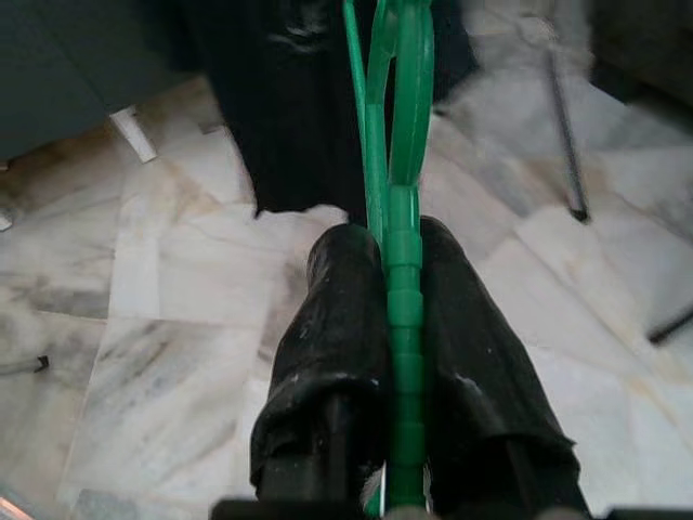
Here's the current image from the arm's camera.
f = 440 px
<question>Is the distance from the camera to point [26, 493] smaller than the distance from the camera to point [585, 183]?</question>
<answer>Yes.</answer>
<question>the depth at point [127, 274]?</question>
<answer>Looking through the camera, point [127, 274] is about 98.4 centimeters away.</answer>
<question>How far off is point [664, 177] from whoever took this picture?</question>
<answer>Point [664, 177] appears at a camera distance of 91.4 centimeters.</answer>
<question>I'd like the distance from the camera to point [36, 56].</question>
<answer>The depth of point [36, 56] is 83.0 centimeters.</answer>
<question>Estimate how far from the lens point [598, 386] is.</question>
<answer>Measured from the camera, point [598, 386] is 72.5 centimeters away.</answer>
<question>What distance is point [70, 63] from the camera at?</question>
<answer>Point [70, 63] sits 85.9 centimeters from the camera.</answer>
